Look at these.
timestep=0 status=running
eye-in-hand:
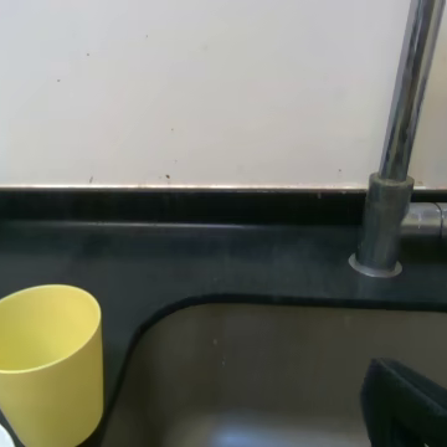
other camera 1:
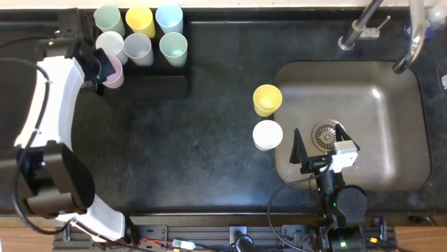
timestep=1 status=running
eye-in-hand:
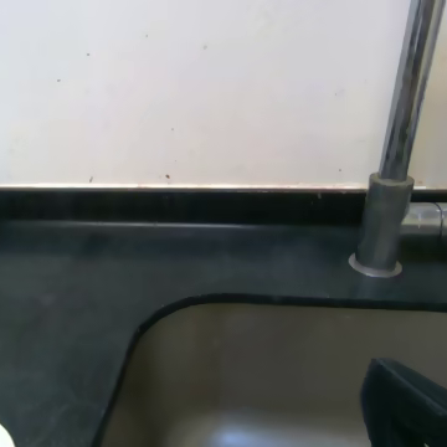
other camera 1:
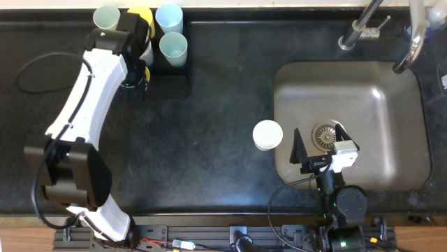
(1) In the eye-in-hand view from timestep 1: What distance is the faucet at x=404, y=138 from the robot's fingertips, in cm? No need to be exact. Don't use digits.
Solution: thirty-four centimetres
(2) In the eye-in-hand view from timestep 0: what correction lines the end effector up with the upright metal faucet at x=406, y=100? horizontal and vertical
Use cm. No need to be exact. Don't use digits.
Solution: right nineteen centimetres and up one centimetre
